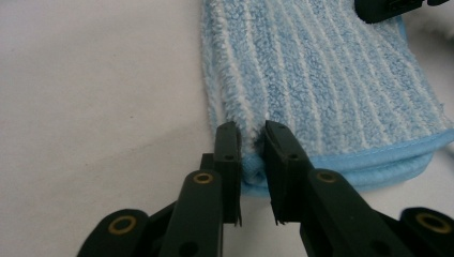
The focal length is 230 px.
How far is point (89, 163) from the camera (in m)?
0.098
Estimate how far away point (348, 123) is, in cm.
12.3
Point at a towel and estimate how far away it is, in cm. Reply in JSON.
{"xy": [321, 80], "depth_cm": 13.2}
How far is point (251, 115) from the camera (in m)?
0.098
